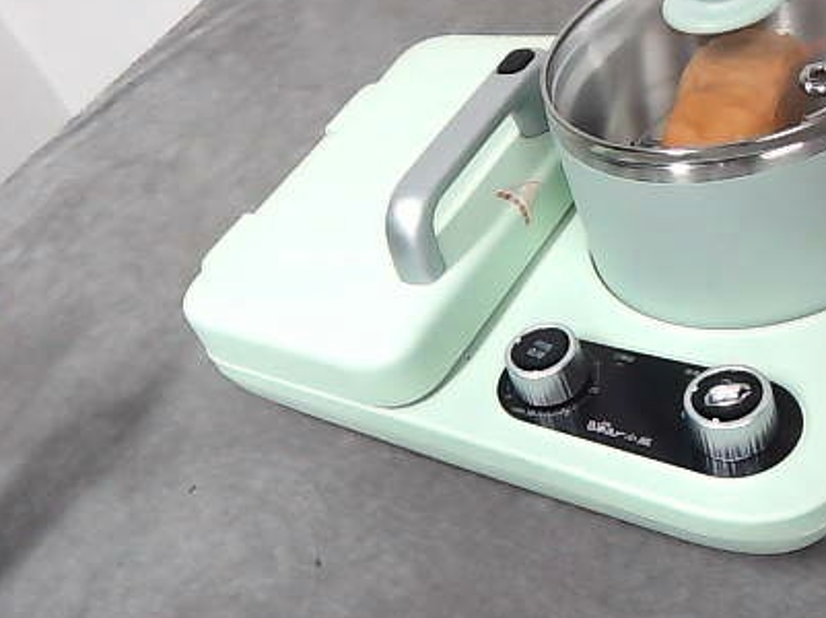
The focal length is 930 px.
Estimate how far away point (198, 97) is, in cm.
85.3
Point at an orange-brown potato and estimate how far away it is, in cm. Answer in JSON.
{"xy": [738, 95], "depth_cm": 36.0}
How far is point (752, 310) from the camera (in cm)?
38.8
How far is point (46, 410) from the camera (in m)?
0.629
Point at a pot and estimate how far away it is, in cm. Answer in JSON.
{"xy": [756, 231], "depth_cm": 35.6}
